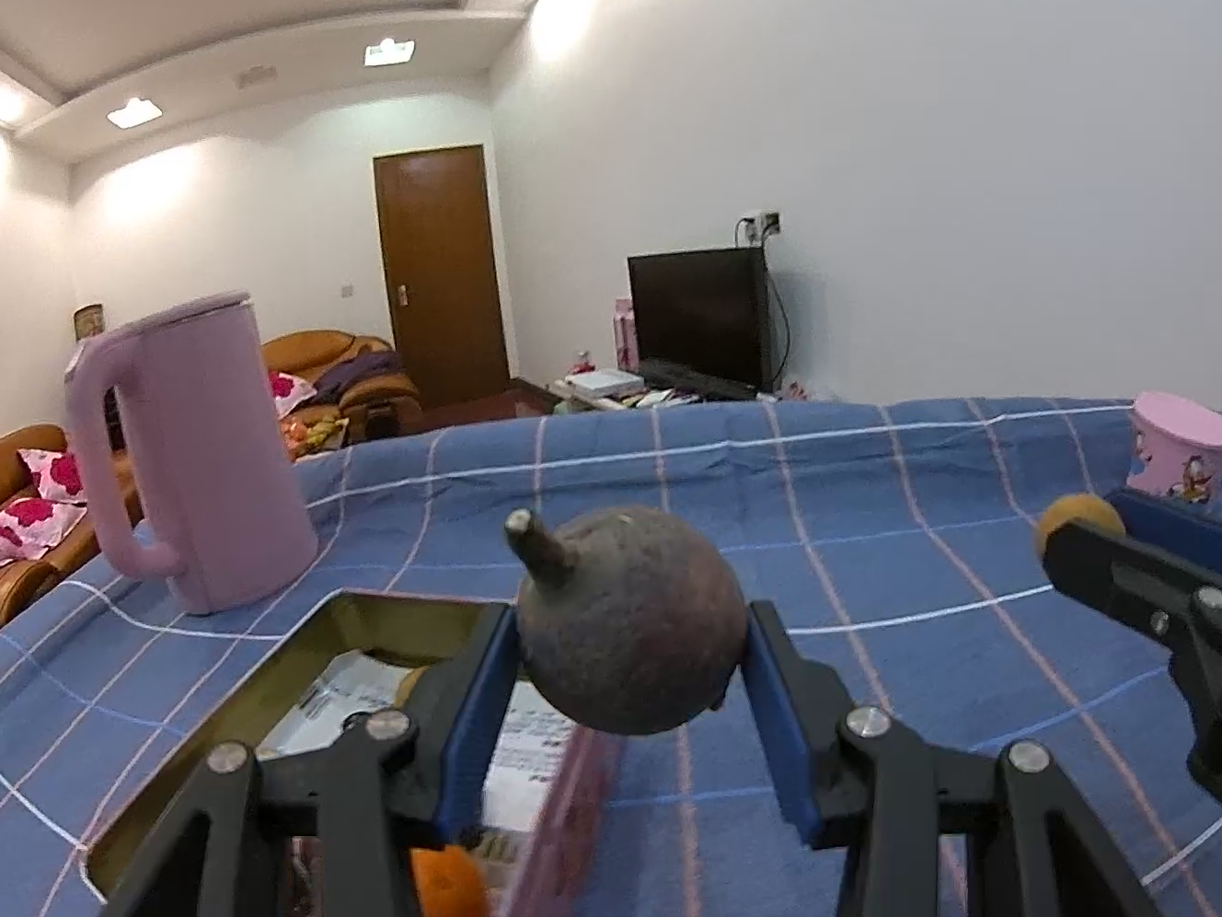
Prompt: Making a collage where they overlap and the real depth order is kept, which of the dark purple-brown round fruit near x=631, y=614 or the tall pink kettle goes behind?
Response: The tall pink kettle

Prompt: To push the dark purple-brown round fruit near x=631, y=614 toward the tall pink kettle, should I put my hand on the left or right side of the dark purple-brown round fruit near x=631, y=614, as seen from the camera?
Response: Right

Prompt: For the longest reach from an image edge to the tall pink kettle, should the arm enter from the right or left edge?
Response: Right

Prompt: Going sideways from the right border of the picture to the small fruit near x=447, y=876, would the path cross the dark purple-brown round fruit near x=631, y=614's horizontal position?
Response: Yes

